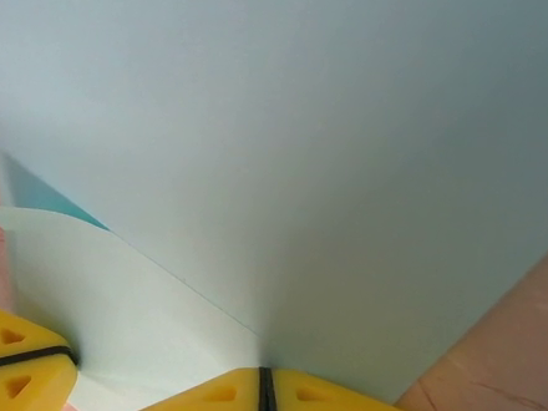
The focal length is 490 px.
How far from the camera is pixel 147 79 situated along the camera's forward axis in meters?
0.075

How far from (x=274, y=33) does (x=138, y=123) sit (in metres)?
0.031

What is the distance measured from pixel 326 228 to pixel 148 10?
40 mm

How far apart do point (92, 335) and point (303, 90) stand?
0.093m

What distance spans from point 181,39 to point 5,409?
95 millimetres

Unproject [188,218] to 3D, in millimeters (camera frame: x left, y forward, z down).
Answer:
(15, 84, 2)

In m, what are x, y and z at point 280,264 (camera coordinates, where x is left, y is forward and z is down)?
(-0.001, 0.078, 0.009)

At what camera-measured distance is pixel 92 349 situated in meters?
0.128

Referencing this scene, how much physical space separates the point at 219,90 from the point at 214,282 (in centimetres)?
3.6

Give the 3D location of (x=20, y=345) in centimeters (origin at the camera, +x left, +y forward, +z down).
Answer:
(6.4, 12.1, 3.5)

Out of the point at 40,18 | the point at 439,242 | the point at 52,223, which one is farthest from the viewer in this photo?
the point at 52,223

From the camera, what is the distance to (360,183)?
2.51 inches

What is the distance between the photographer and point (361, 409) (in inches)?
2.82

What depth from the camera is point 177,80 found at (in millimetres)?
72

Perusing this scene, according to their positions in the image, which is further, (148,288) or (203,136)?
(148,288)

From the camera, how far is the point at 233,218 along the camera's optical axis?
0.258 feet

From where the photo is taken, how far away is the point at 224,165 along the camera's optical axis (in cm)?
7.5

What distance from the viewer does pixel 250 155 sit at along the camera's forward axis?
71 millimetres

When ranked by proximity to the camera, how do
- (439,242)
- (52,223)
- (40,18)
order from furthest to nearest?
(52,223)
(40,18)
(439,242)

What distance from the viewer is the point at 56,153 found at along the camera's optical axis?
0.318 feet

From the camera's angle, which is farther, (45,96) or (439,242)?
(45,96)

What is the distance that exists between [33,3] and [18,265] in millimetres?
76

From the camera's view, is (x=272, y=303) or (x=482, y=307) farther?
(x=272, y=303)
